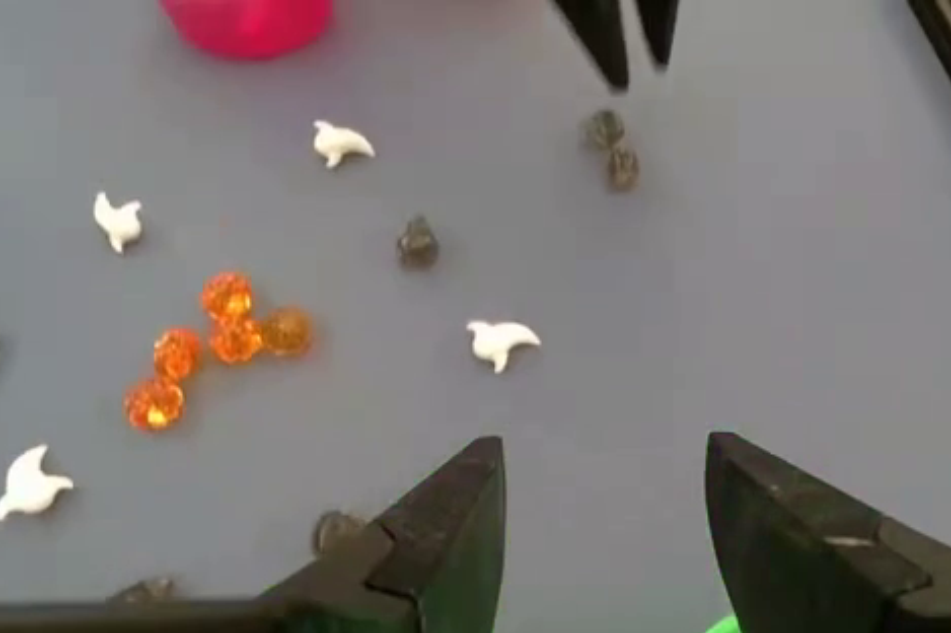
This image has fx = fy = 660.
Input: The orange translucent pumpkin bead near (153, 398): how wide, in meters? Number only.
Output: 0.025
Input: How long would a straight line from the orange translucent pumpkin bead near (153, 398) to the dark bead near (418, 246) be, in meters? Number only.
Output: 0.138
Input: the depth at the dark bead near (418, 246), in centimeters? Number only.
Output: 33.1
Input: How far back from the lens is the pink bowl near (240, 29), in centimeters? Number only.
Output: 38.2
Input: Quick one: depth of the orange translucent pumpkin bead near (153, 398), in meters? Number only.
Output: 0.288
